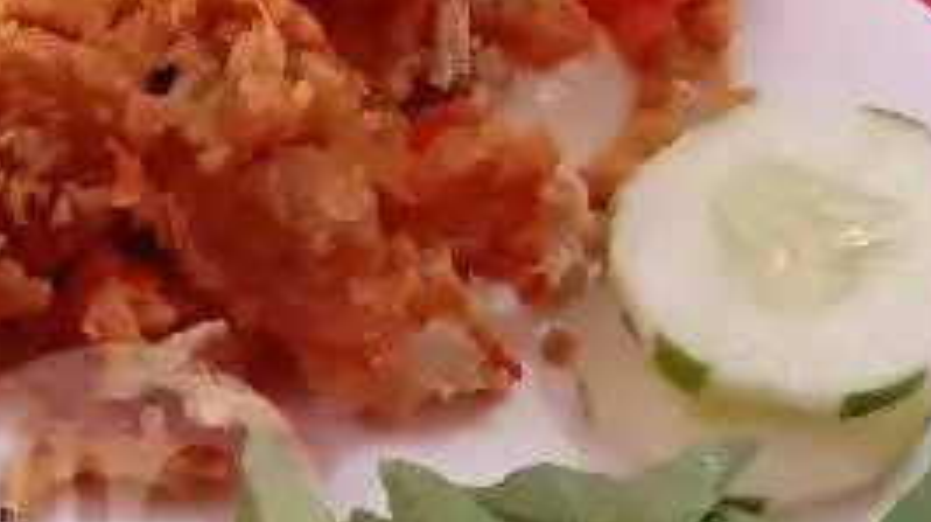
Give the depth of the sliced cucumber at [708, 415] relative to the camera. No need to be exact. 460 mm.
